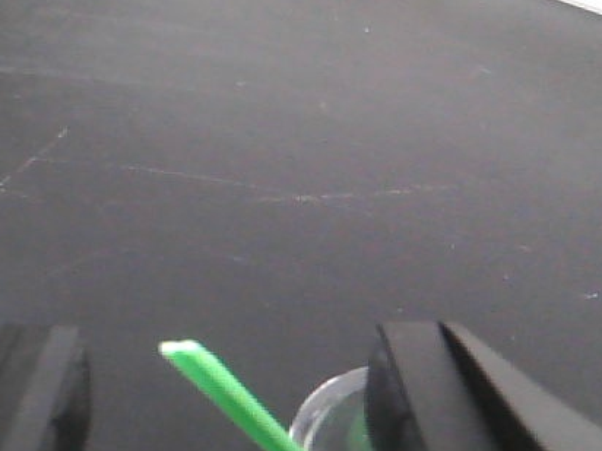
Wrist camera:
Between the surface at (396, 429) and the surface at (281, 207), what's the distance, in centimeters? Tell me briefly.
About 18.8 cm, straight-line.
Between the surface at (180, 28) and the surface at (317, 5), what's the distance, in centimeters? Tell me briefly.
About 9.5 cm, straight-line.
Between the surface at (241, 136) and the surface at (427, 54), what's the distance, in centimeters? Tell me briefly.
About 14.2 cm, straight-line.
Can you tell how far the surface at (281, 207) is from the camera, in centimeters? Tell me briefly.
It's 28.3 cm away.
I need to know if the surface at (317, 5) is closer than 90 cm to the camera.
yes
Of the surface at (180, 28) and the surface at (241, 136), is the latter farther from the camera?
no
